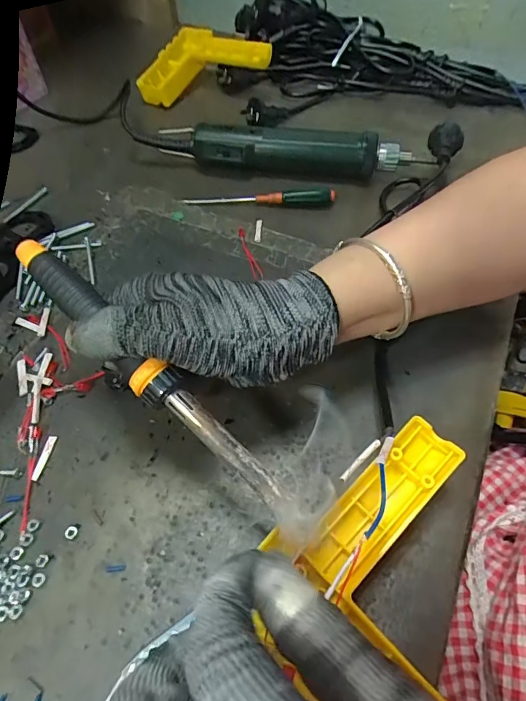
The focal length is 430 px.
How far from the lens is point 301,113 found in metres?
0.561

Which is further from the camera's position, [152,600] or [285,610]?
[152,600]

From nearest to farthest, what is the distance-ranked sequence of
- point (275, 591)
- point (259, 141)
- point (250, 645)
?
1. point (250, 645)
2. point (275, 591)
3. point (259, 141)

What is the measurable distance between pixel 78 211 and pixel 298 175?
0.226 metres

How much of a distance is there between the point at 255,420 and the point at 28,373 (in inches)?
6.65

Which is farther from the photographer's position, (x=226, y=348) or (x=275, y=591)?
(x=226, y=348)

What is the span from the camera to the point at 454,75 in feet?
1.812

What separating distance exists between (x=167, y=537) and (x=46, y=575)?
68mm

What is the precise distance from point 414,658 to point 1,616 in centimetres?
21.7

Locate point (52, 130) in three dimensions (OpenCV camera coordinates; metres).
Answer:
(-0.244, -0.255, 0.502)

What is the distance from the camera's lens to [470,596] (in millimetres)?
275

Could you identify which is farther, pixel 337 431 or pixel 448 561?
pixel 337 431

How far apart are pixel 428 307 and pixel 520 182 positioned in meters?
0.088

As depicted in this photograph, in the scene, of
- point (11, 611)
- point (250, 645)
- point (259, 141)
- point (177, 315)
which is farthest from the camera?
point (259, 141)

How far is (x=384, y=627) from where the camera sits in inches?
8.93

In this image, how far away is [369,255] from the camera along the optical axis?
240 mm

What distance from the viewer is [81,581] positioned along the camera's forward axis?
24.0 cm

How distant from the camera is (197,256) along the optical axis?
38.8 cm

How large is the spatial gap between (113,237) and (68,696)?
1.106 feet

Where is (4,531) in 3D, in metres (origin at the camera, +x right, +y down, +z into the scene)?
(-0.152, 0.107, 0.255)

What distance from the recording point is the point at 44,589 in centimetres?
23.8

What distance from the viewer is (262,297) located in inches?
8.84

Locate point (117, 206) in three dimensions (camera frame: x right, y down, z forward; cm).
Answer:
(-14.5, -14.4, 43.3)
